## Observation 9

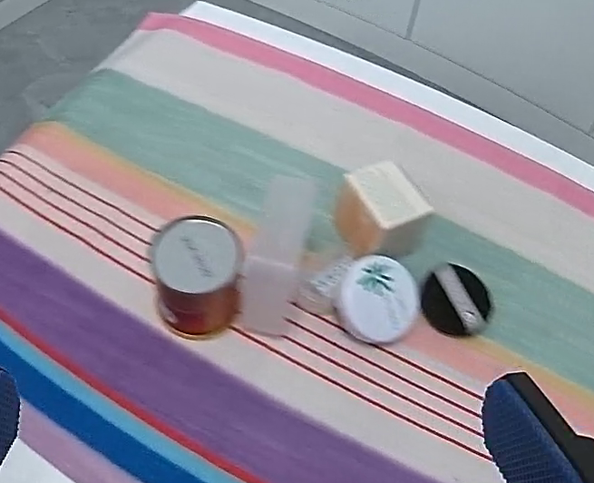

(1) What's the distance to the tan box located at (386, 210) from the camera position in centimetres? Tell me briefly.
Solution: Estimated at 36.2 centimetres.
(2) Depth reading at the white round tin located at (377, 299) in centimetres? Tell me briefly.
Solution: Close to 35.2 centimetres.
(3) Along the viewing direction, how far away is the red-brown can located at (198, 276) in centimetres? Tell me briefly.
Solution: I'd say 31.0 centimetres.
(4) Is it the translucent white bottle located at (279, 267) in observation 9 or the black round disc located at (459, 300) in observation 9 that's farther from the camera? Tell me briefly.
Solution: Probably the black round disc.
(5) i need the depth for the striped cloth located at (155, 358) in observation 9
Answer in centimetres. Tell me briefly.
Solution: About 33.8 centimetres.
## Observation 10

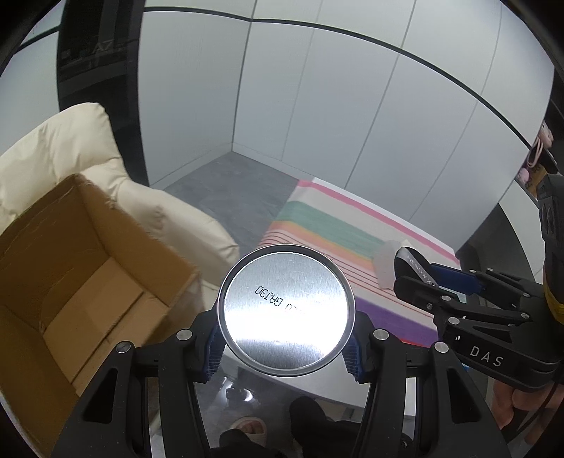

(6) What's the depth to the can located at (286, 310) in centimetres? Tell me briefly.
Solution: I'd estimate 8.4 centimetres.
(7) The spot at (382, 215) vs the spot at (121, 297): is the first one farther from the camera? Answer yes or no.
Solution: yes
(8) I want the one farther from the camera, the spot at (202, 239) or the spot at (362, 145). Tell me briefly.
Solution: That's the spot at (362, 145).
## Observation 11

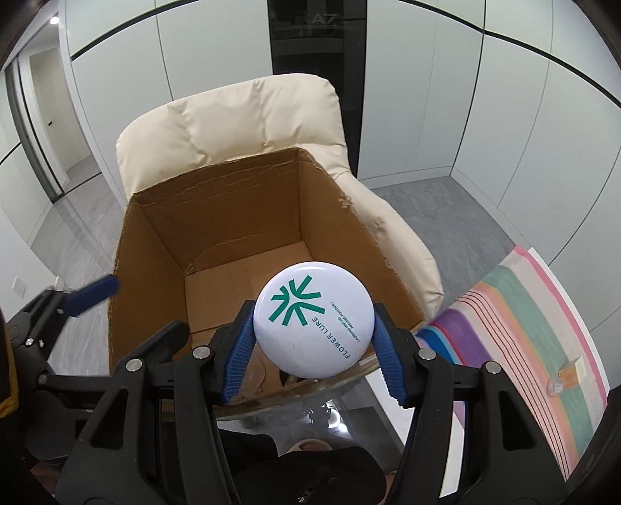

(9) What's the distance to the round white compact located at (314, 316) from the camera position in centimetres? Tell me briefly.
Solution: About 10.1 centimetres from the camera.
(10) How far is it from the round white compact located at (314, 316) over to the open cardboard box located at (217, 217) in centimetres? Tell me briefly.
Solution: It comes to 33.2 centimetres.
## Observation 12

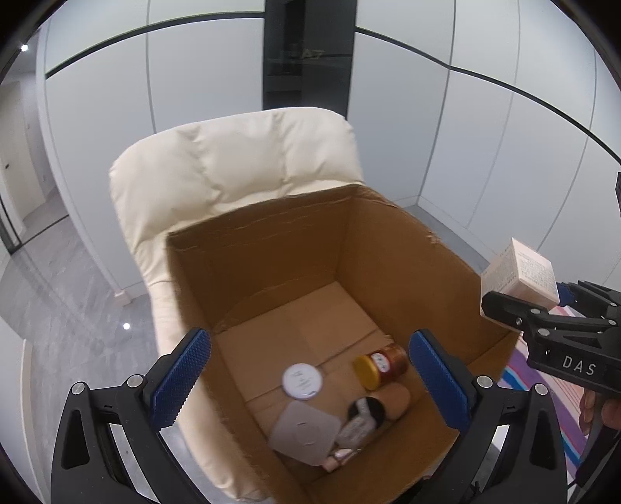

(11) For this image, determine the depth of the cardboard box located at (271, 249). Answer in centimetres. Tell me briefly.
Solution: It's about 32.9 centimetres away.
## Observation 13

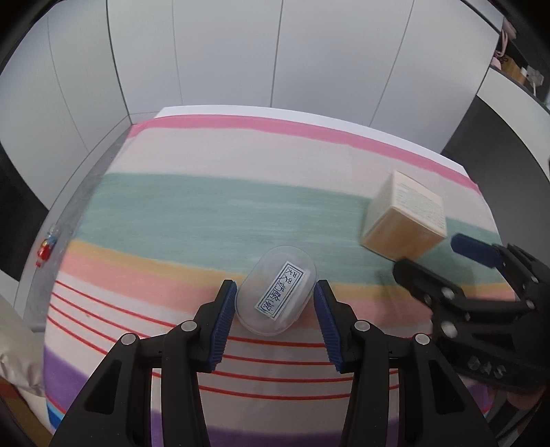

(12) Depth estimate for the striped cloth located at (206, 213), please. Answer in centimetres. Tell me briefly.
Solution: Approximately 15.7 centimetres.
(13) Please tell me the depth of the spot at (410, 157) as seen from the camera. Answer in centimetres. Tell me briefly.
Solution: The camera is 23.1 centimetres from the spot at (410, 157).
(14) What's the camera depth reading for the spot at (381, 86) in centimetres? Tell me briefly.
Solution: The camera is 62.5 centimetres from the spot at (381, 86).
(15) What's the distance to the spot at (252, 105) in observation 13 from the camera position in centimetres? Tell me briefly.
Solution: The spot at (252, 105) in observation 13 sits about 84.3 centimetres away.
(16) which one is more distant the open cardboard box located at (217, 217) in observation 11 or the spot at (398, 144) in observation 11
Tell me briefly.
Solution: The farther one is the spot at (398, 144) in observation 11.
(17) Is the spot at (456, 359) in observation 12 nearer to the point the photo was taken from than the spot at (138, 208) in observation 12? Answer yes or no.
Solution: yes
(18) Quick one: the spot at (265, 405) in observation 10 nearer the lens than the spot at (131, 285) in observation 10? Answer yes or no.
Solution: no
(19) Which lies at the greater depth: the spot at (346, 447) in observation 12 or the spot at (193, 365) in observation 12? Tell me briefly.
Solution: I think the spot at (346, 447) in observation 12.
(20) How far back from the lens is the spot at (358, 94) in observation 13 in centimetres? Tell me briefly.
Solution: About 69.3 centimetres.
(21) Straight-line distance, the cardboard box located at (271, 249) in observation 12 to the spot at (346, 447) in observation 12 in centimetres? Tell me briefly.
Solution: Roughly 28.8 centimetres in a straight line.
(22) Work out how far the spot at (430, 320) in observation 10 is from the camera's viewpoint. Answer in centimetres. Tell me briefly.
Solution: The spot at (430, 320) in observation 10 sits about 36.9 centimetres away.
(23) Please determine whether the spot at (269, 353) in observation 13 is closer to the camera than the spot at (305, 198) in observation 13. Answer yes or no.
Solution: yes
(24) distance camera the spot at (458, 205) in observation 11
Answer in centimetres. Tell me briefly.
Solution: 117.4 centimetres.
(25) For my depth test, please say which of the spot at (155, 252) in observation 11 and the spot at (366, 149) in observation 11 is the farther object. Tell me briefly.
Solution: It would be the spot at (366, 149) in observation 11.
